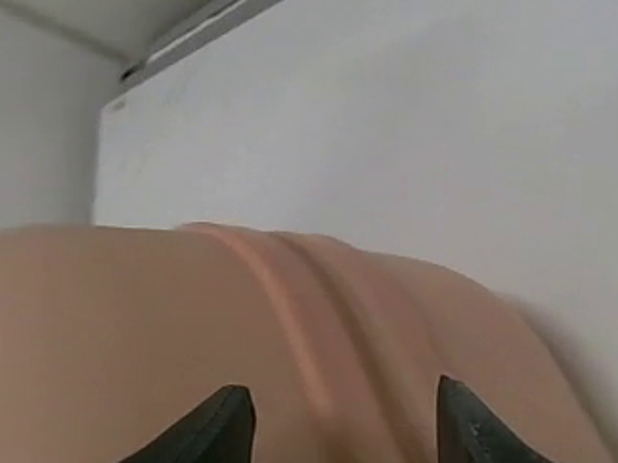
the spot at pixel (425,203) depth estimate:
36.4 centimeters
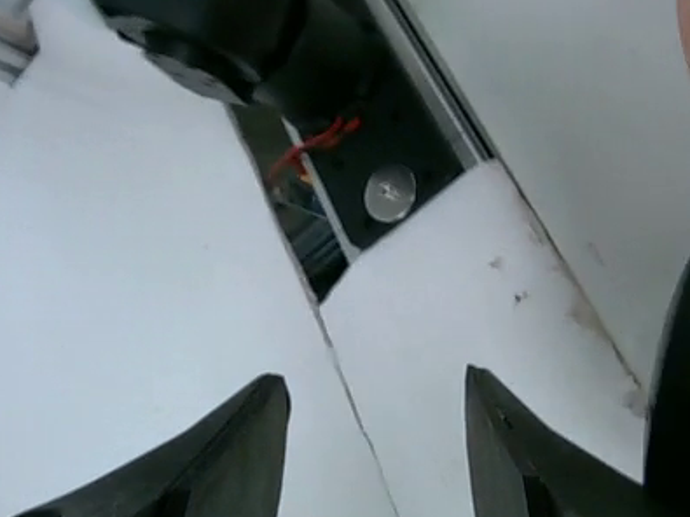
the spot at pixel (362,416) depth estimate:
34.7 centimeters
